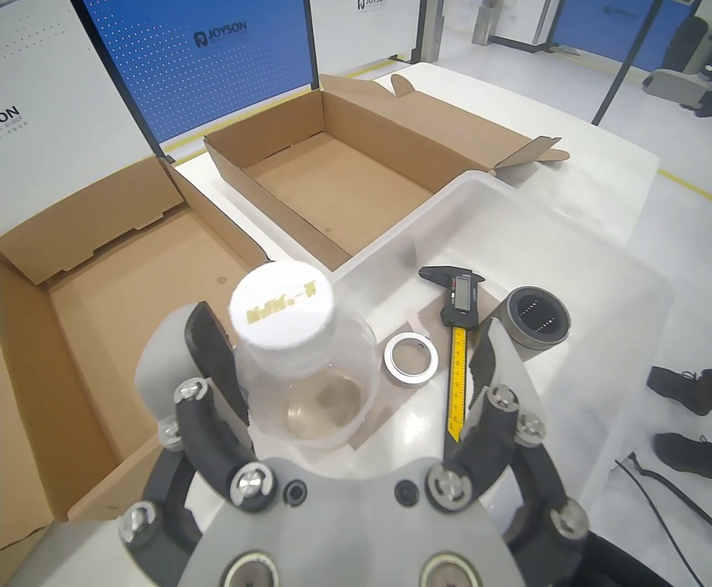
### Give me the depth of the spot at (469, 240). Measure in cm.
I'd estimate 30.3 cm.

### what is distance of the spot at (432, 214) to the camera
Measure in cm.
Depth: 23.5 cm.

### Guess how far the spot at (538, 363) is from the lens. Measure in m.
About 0.252 m.

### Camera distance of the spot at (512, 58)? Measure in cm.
Roughly 282.8 cm.

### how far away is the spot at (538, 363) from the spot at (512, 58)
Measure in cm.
Estimated: 422.8 cm.

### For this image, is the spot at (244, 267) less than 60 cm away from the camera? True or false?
true

